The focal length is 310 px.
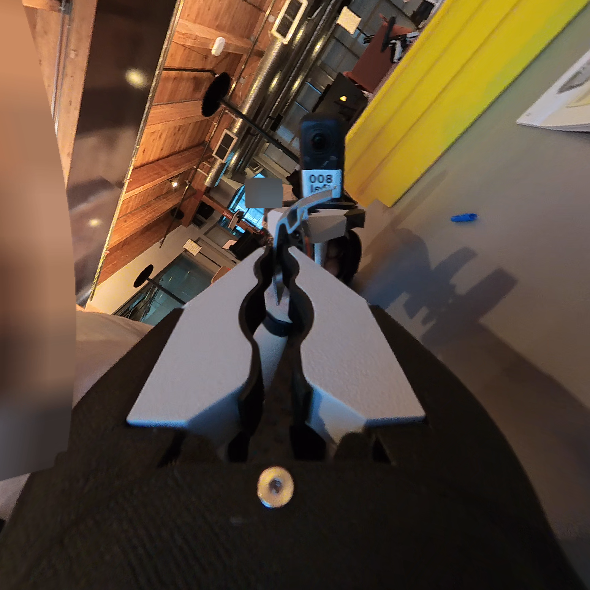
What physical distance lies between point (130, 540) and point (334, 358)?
0.170 ft

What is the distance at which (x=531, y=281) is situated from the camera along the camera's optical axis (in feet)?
0.503

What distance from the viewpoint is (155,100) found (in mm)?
4481

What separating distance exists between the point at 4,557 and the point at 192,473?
0.093 feet

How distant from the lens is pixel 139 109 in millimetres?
2659

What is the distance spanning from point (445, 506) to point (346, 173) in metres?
0.396

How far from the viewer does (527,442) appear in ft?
0.378

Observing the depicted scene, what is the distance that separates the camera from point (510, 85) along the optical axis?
32.0 cm

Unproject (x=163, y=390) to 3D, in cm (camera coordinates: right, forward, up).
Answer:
(-3.0, 7.1, -2.1)

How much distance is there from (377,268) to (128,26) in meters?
3.233

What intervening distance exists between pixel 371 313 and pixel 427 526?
0.054 m

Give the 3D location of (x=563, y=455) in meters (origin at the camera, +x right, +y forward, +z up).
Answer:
(0.084, 0.105, -0.050)

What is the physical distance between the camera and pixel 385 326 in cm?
9.0

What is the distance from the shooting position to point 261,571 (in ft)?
0.146

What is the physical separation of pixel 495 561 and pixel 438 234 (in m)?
0.250

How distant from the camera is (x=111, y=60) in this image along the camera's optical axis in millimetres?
2435

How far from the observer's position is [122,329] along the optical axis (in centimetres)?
39.1

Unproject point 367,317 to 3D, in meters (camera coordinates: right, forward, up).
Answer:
(0.021, 0.092, -0.006)
